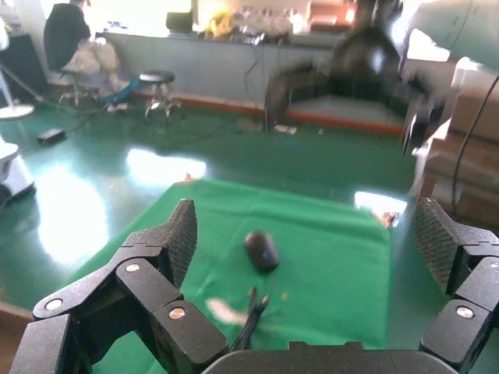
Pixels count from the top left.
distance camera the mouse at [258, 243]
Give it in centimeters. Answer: ~72.7 centimeters
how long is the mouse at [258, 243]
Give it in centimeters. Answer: ~9.6 centimeters
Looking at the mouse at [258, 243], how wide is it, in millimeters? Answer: ~59 millimeters
